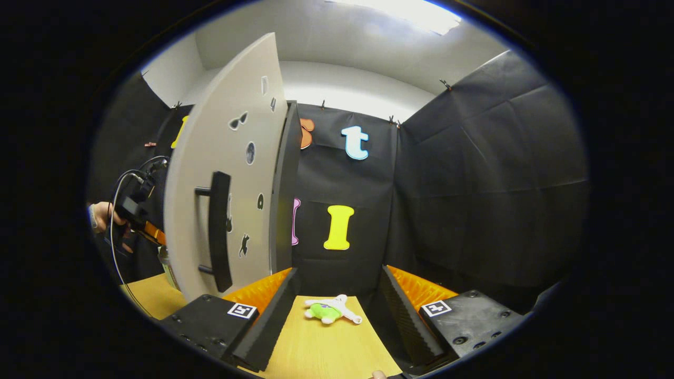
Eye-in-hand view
- the spot at pixel 368,82-the spot at pixel 215,152 closer to camera: the spot at pixel 215,152
- estimated depth of the spot at pixel 349,61: 157 cm
- camera depth of the spot at pixel 283,175: 45 cm
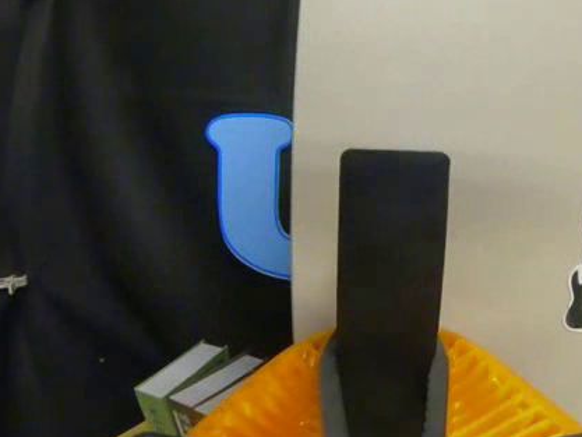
- the spot at pixel 81,144-the spot at pixel 397,84 closer to camera: the spot at pixel 397,84
- estimated depth of the spot at pixel 116,180: 75 cm
- camera depth of the spot at pixel 76,64: 74 cm
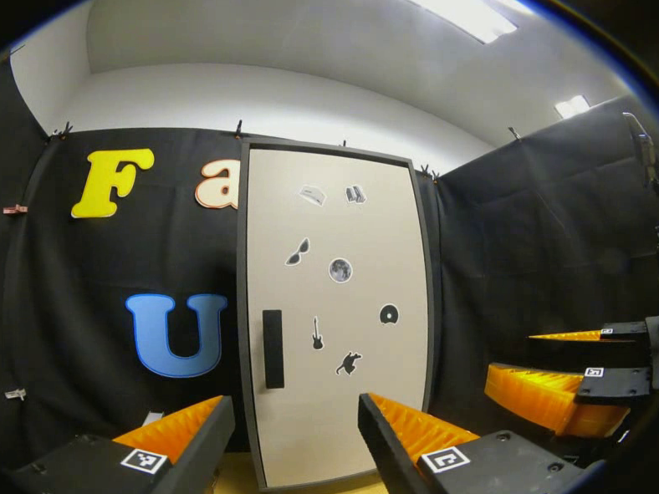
- the spot at pixel 199,454-the spot at pixel 269,142 closer to camera: the spot at pixel 199,454
- estimated depth of the spot at pixel 477,282: 113 cm
- camera depth of the spot at pixel 79,282: 57 cm
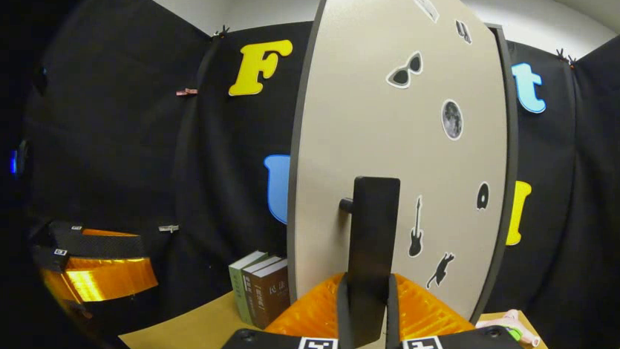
- the spot at pixel 249,157-the spot at pixel 302,93 closer to camera: the spot at pixel 302,93
- estimated depth of the spot at pixel 220,13: 122 cm
- camera depth of the spot at pixel 324,191: 15 cm
